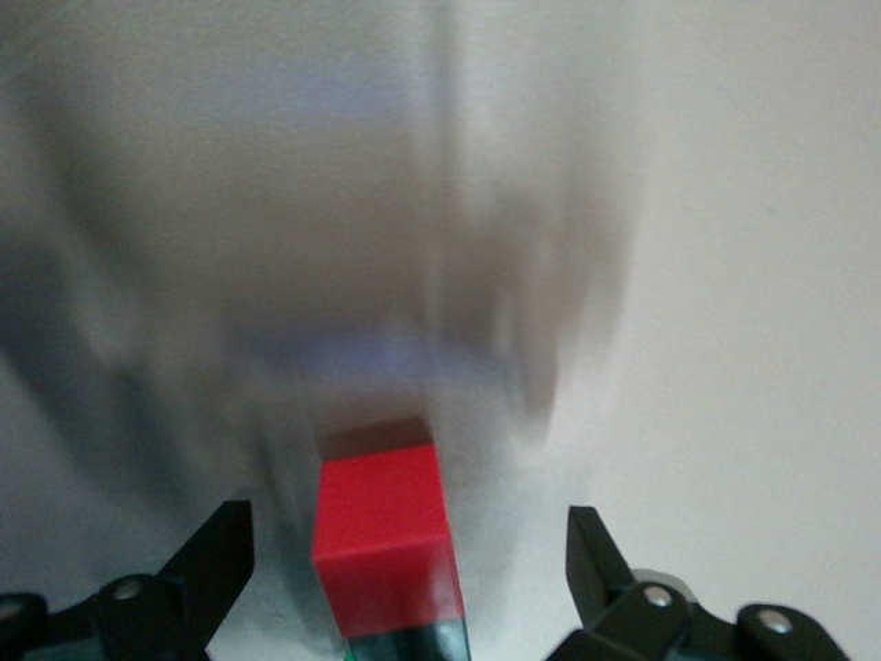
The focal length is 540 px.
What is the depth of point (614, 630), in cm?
9.1
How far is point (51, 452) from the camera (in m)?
0.151
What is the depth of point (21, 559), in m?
0.170
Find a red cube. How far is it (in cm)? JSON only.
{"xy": [383, 561], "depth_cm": 12.9}
